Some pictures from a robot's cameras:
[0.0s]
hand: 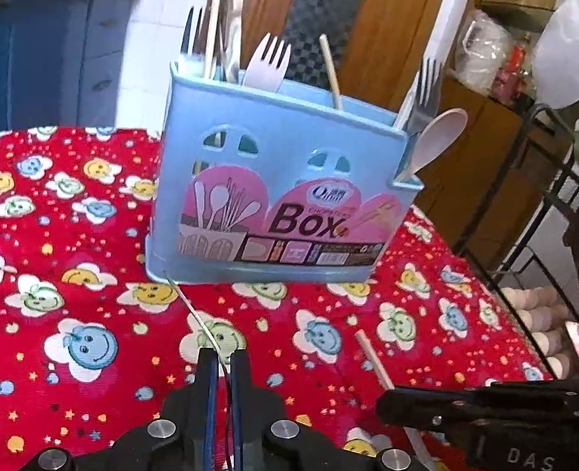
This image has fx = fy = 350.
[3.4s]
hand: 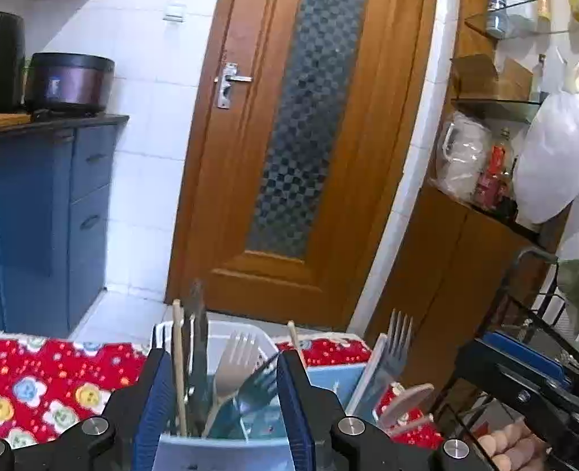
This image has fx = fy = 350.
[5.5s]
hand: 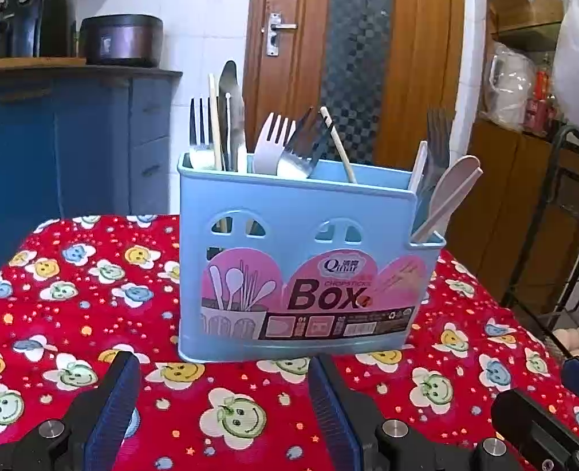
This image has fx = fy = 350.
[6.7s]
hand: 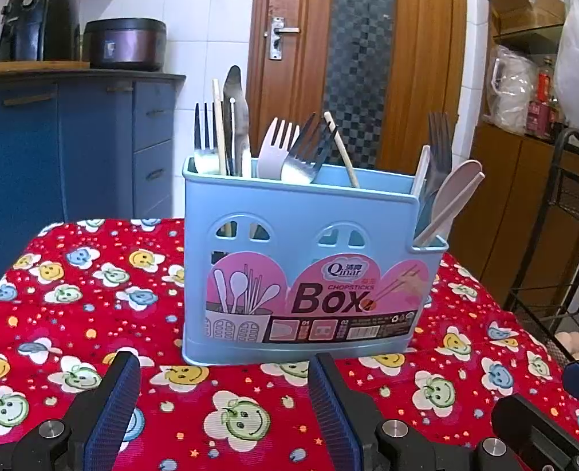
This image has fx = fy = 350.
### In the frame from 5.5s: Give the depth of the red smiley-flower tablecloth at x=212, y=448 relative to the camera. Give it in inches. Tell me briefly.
Looks like 6.6 in.

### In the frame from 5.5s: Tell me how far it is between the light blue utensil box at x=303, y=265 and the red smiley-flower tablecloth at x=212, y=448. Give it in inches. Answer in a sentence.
I'd say 4.7 in.

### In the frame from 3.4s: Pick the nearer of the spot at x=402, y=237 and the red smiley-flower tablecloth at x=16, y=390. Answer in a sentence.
I'd say the red smiley-flower tablecloth at x=16, y=390.

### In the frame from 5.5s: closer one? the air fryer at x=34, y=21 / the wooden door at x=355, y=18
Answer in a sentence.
The nearer one is the air fryer.

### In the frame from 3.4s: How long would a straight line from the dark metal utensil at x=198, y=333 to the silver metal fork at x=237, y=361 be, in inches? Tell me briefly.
~1.5 in

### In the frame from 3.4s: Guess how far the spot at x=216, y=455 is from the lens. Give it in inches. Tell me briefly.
6.9 in.

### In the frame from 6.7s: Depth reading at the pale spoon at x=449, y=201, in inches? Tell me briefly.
Somewhere near 9.2 in.

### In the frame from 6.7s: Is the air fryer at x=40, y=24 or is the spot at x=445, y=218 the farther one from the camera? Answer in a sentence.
That would be the air fryer at x=40, y=24.

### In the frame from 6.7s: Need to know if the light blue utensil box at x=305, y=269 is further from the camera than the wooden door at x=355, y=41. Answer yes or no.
No

